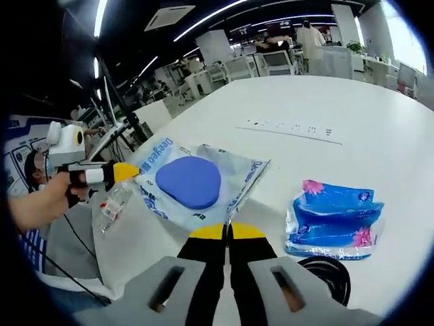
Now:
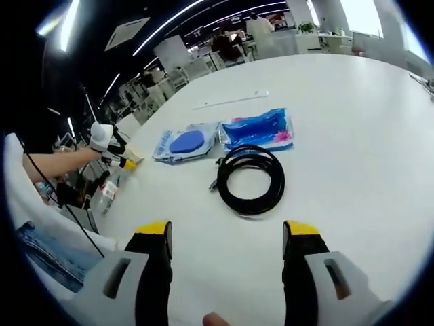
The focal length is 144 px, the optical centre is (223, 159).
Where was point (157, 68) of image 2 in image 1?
[197, 59]
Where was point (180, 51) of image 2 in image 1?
[223, 46]
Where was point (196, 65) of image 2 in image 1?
[237, 63]
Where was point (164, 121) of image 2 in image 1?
[194, 129]
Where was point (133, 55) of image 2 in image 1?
[173, 41]
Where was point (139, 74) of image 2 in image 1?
[177, 60]
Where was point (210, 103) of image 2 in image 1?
[262, 125]
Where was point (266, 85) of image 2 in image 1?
[338, 122]
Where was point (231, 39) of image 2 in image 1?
[278, 44]
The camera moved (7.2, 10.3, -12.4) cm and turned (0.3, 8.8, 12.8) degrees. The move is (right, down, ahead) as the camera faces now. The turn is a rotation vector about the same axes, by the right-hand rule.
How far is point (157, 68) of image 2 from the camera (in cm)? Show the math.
Match in image 1: (197, 59)
Lens distortion: too large to triangulate
Depth by eye ≈ 412.6 cm
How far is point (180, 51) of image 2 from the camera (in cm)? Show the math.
Match in image 1: (223, 46)
Lens distortion: too large to triangulate
Depth by eye ≈ 409.0 cm
